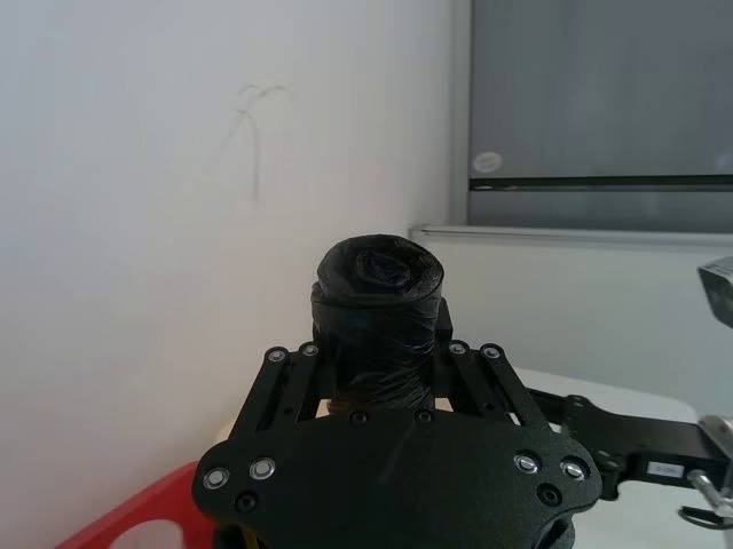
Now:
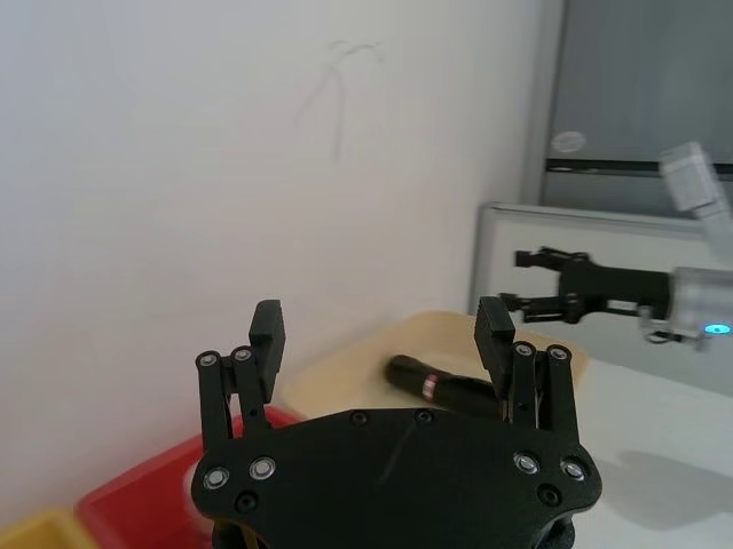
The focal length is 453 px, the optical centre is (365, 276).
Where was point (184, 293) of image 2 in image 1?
[101, 352]
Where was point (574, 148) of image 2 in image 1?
[492, 167]
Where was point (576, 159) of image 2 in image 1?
[497, 178]
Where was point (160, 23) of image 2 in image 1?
[51, 82]
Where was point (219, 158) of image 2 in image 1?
[128, 211]
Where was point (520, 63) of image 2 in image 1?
[436, 91]
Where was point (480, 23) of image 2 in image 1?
[393, 57]
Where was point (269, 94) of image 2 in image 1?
[178, 143]
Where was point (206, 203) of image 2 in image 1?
[118, 257]
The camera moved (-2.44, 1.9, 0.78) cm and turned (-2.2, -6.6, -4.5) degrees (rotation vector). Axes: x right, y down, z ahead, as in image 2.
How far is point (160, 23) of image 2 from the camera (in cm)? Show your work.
Same point in image 1: (51, 82)
Lens distortion: small
Without the rotation = (51, 82) rotated by (2.2, 6.6, 4.5) degrees = (134, 54)
Shift in y = 54 - 23 = 31 px
Pixels from centre = 54 - 276 = -222 px
Depth = (focal length × move down - pixels from centre × move ahead) / shift = (453 × 1.9 - (-222) × 0.78) / 31 = (860.7 - (-173.16)) / 31 = 1033.86 / 31 = 33.4 cm
